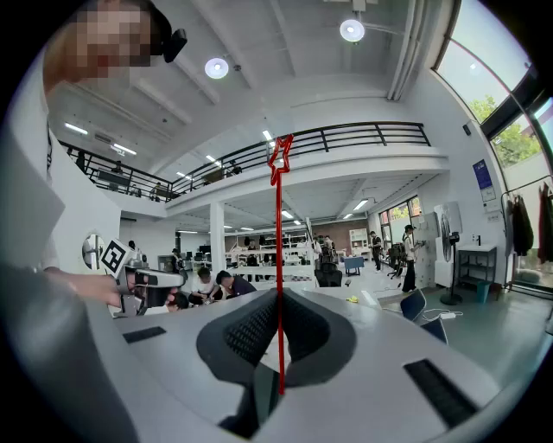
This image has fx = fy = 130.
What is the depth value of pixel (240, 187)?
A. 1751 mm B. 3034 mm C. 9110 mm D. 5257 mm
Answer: B.
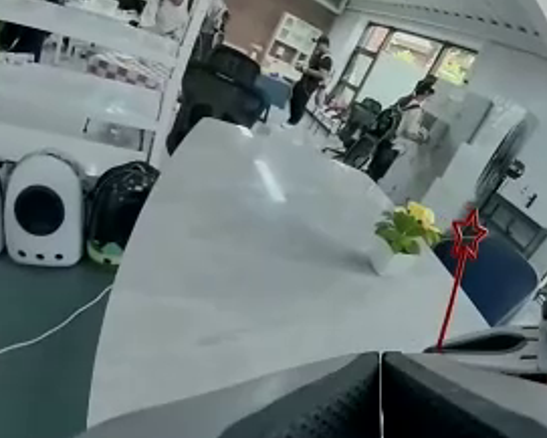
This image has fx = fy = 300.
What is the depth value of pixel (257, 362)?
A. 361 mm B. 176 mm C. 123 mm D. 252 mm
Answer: A.
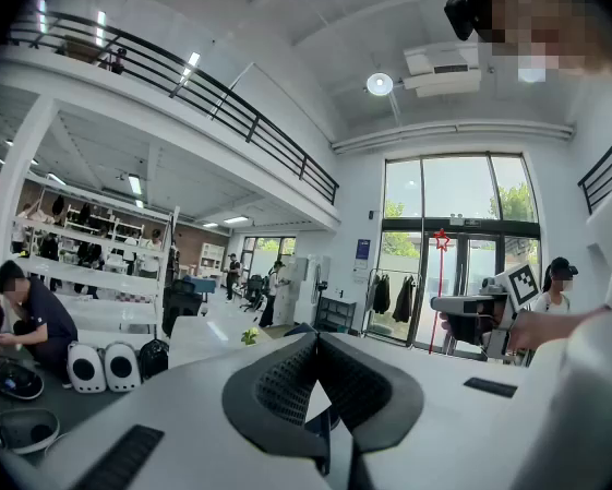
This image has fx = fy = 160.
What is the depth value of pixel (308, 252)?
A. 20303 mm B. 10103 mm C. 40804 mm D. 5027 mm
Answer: D.
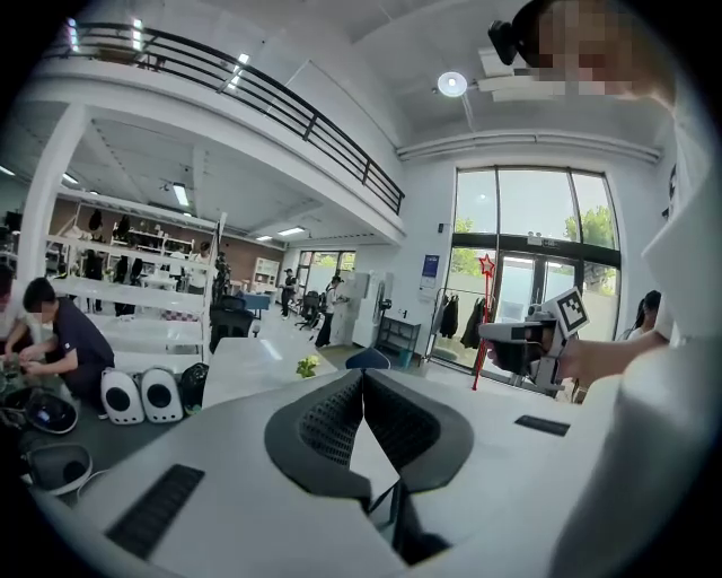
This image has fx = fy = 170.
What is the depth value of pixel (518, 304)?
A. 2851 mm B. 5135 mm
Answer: A.
